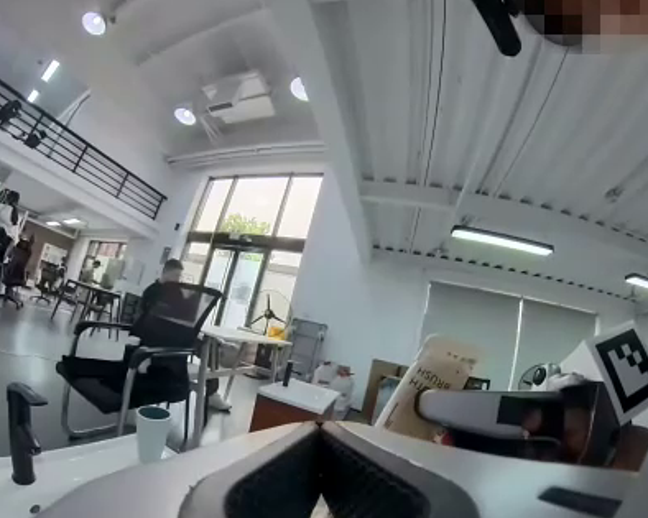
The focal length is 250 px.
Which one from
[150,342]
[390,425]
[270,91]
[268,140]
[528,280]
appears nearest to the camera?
[390,425]

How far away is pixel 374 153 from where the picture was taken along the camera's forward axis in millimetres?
2226

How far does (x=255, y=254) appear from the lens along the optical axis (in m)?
5.173

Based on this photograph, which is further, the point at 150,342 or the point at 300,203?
the point at 300,203

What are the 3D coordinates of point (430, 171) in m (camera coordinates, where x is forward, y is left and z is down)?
(2.250, -0.992, -0.843)

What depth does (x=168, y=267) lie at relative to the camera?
6.769 feet

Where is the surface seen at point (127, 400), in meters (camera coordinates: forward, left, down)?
(0.659, 0.717, 0.486)

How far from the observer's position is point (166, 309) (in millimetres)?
1202

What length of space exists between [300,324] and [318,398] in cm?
265.0

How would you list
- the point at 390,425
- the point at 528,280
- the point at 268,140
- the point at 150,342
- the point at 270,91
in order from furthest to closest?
the point at 268,140
the point at 270,91
the point at 528,280
the point at 150,342
the point at 390,425

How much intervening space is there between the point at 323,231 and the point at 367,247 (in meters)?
1.247

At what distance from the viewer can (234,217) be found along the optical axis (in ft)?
18.381

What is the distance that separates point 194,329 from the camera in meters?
1.080

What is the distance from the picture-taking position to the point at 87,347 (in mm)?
2116

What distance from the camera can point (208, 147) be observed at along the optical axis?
5.757m

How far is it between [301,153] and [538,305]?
212.49 inches

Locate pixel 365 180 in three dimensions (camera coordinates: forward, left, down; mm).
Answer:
(2618, -440, -842)

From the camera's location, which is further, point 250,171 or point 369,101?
point 250,171

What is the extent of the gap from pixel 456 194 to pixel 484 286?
2.196 m

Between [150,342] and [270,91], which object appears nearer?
[150,342]

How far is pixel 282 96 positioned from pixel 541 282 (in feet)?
19.358

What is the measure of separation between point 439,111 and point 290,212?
3.960 meters

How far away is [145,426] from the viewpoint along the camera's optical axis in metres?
0.377
